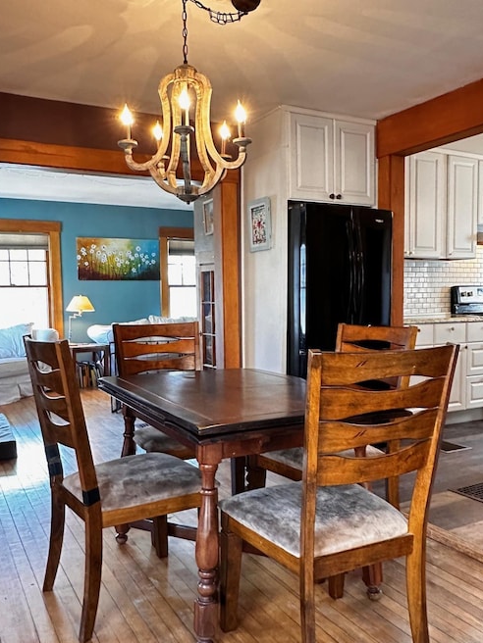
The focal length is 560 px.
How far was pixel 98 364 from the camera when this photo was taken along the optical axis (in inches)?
297

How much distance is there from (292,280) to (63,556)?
2.15m

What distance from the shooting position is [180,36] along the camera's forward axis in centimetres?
270

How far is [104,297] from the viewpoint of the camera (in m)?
8.47

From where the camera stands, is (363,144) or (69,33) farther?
(363,144)

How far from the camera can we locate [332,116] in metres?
3.84

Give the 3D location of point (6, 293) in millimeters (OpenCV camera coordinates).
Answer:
(-3260, -382, 7889)

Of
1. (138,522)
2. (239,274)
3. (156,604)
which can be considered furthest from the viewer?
(239,274)

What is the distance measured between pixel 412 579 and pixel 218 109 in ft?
10.3

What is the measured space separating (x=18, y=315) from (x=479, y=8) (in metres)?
7.03

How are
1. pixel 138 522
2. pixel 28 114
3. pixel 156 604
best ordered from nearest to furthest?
1. pixel 156 604
2. pixel 138 522
3. pixel 28 114

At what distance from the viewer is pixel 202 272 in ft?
16.9

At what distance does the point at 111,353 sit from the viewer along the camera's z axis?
7.01 m

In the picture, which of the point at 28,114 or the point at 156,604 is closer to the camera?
the point at 156,604

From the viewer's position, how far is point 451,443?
164 inches

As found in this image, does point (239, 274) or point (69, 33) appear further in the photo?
point (239, 274)

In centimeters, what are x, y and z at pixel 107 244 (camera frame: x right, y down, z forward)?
(-200, -115, 849)

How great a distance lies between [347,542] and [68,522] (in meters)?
1.75

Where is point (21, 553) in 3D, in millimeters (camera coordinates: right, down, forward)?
(-982, 1037, 2494)

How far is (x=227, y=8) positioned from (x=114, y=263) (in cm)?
639

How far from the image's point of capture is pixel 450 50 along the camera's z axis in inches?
111

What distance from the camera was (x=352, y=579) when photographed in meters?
2.19

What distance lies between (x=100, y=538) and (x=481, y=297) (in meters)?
4.50
